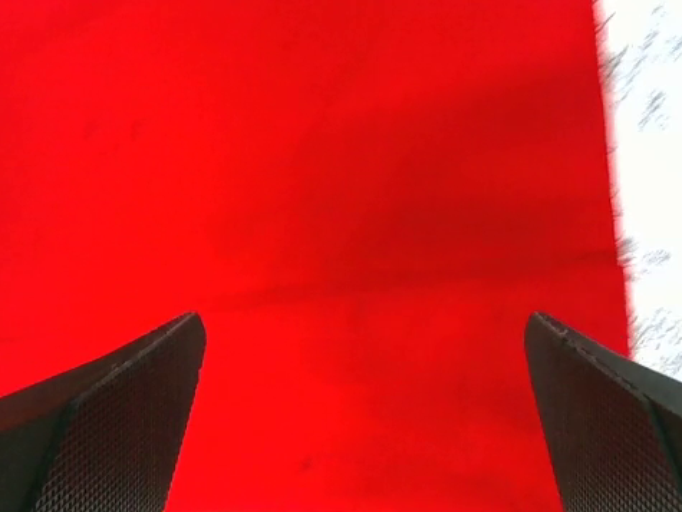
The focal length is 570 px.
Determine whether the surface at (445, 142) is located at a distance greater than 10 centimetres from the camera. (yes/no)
Yes
